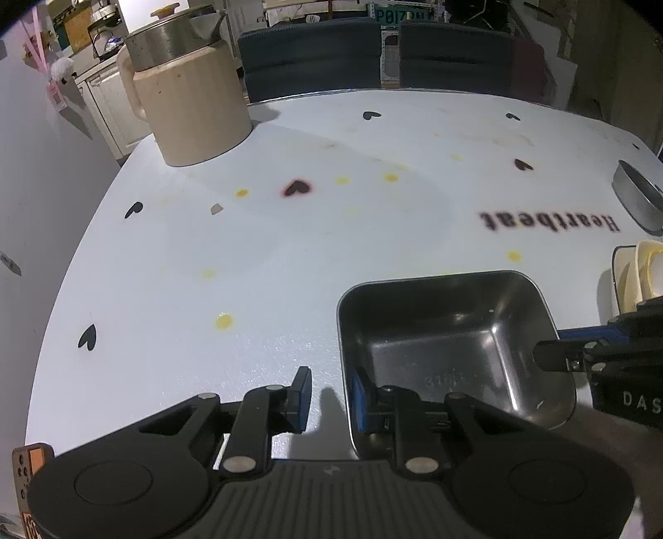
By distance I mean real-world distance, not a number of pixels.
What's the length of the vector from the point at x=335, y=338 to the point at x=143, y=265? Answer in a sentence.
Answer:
In the real scene, the point at x=335, y=338 and the point at x=143, y=265 are separated by 22.6 centimeters, point to point.
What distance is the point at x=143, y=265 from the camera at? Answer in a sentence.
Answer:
The point at x=143, y=265 appears at a camera distance of 29.2 centimeters.
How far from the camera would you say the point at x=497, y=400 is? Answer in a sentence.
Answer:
The distance between the lens and the point at x=497, y=400 is 18.8 centimeters.
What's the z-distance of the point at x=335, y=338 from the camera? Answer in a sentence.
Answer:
The distance from the camera to the point at x=335, y=338 is 22.9 centimeters.
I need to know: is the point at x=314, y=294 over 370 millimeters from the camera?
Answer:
no
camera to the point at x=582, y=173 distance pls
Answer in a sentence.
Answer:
From where the picture was taken, the point at x=582, y=173 is about 32.5 centimeters away.
